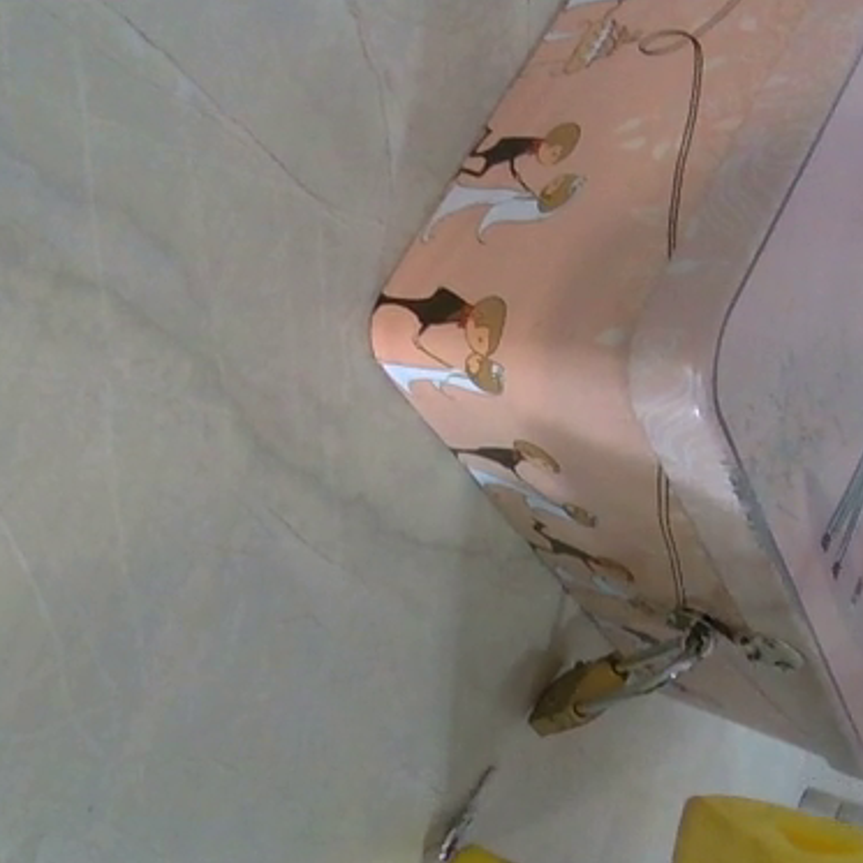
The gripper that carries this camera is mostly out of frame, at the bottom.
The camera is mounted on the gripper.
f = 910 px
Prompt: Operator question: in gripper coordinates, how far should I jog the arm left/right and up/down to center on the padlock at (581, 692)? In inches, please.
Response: right: 3.3 in and down: 4.3 in

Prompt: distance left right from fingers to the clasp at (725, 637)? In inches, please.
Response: right: 4.4 in

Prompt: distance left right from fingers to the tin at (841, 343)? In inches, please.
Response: right: 4.5 in

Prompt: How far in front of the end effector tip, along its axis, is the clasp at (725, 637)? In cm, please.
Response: about 14.1 cm

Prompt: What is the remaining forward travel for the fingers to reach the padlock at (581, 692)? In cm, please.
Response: about 16.6 cm

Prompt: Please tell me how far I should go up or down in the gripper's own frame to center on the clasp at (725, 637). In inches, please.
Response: down: 2.8 in

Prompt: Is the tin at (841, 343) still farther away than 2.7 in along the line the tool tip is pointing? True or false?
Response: true

